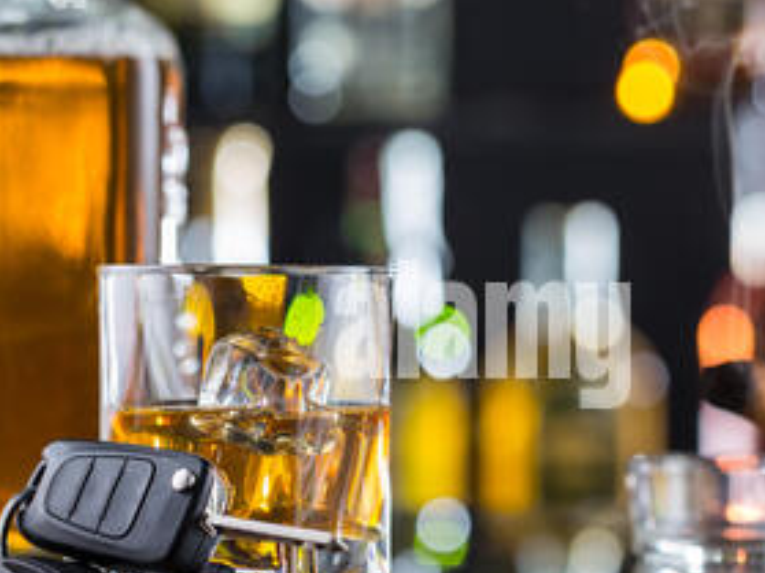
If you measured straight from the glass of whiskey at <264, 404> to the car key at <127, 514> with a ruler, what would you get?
62 mm
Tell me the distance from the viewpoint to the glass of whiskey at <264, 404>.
879 mm
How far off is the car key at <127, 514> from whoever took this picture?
840 mm
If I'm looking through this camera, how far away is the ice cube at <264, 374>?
880 mm
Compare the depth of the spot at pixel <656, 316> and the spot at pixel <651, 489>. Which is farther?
The spot at pixel <656, 316>
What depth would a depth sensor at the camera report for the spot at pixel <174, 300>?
900 mm
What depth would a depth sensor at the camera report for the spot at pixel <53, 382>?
998 mm
